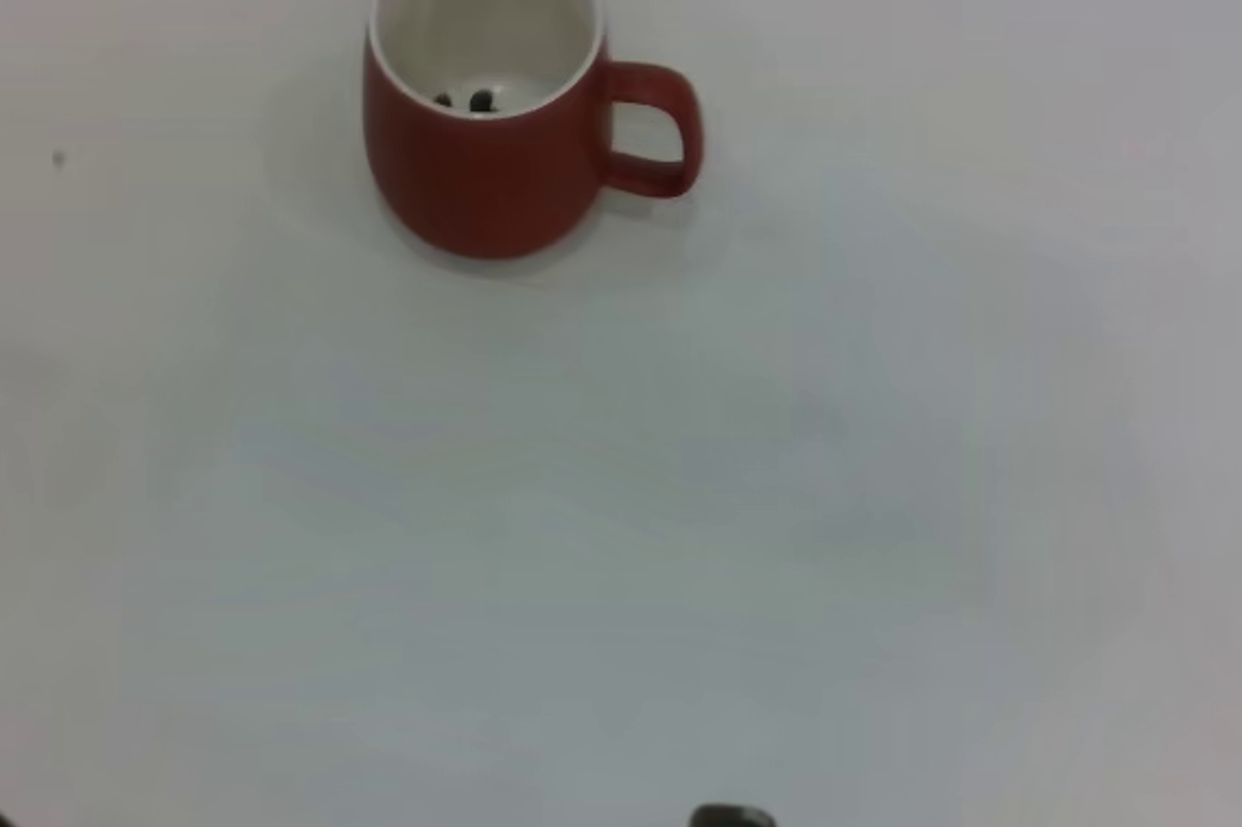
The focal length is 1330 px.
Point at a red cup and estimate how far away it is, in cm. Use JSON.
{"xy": [488, 132], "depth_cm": 44.4}
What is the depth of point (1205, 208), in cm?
53.1
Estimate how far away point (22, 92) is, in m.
0.53
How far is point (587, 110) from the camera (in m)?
0.46
